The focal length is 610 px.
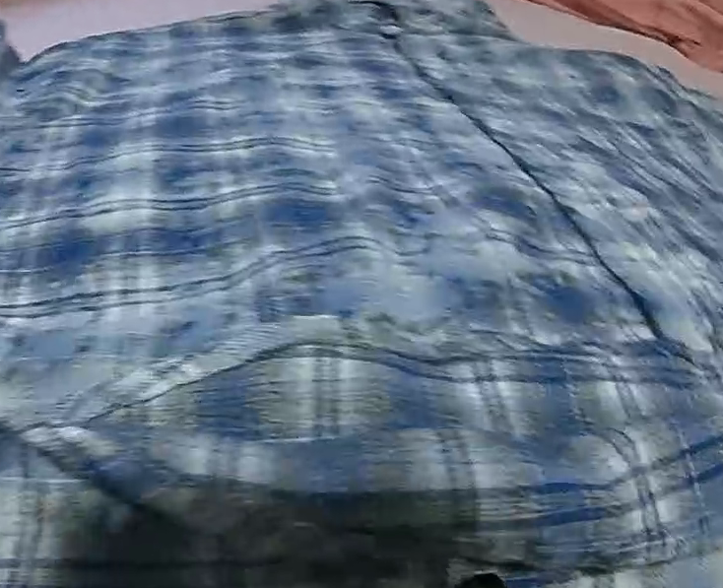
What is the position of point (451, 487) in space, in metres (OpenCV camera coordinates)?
(0.020, 0.040, 0.124)

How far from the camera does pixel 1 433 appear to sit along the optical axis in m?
0.12

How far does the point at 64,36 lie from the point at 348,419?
0.48 m

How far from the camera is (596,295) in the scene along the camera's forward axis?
0.20 m

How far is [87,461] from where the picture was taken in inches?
4.53

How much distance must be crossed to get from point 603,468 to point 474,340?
0.05 meters

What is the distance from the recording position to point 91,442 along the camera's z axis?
0.12 m

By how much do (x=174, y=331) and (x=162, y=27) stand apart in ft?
1.26

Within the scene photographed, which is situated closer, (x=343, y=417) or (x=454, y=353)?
(x=343, y=417)

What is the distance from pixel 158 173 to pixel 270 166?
0.05 m

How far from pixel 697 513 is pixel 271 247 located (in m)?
0.15

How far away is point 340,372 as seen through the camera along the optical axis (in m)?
0.15

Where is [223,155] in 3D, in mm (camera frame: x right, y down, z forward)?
(-58, -62, 257)

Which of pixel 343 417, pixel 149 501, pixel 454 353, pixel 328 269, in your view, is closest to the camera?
pixel 149 501

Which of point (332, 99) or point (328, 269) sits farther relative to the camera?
point (332, 99)

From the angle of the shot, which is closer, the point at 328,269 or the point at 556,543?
the point at 556,543

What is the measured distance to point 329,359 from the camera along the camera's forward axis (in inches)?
5.98

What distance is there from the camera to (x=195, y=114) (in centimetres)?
29.4

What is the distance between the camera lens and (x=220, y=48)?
0.40 metres

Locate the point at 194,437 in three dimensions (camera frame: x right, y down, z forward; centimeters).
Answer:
(-3.6, 3.1, 12.5)

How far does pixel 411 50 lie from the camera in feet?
1.42

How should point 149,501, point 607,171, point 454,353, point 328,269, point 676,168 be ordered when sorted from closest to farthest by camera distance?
point 149,501
point 454,353
point 328,269
point 607,171
point 676,168

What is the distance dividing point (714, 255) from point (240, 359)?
0.726 ft
